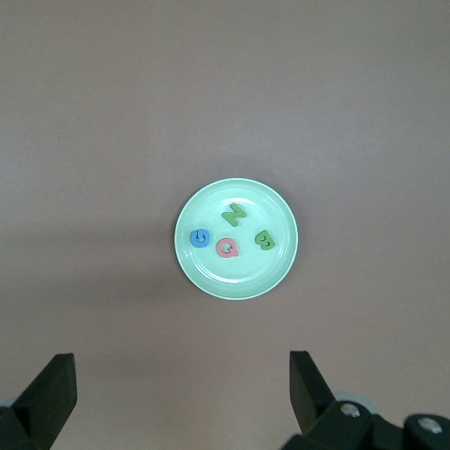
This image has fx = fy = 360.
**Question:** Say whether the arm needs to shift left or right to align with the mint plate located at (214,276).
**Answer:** right

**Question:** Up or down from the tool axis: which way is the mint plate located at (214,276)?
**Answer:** down

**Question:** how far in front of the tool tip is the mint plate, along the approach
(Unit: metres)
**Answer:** 0.435 meters

